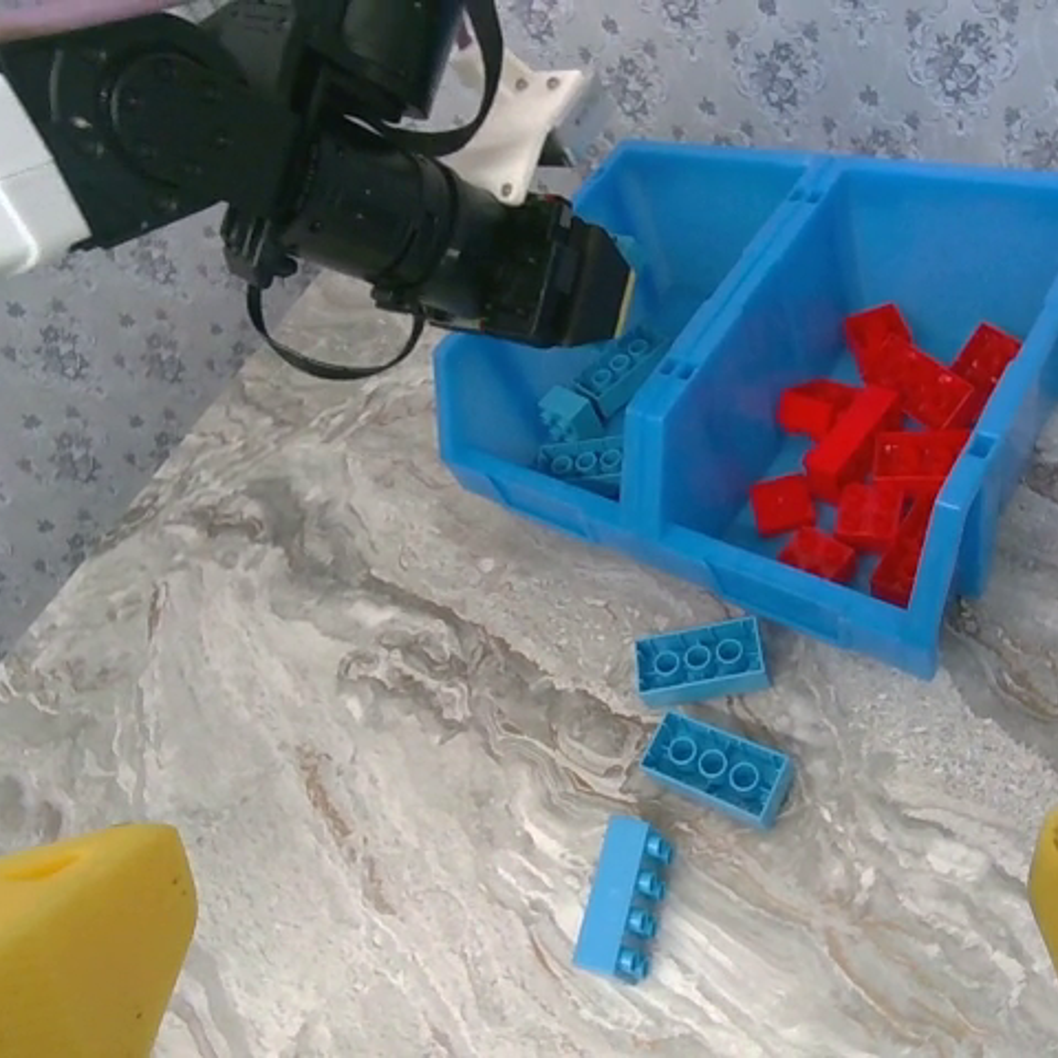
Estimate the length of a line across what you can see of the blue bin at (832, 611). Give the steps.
Physical size ≈ 24.8 cm
Edge pixels: (681, 577), (840, 157)
Size in the image = √((840 − 681)² + (577 − 157)²) = 449 px
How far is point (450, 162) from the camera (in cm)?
38.8
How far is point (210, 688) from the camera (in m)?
0.56
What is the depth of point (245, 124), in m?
0.28
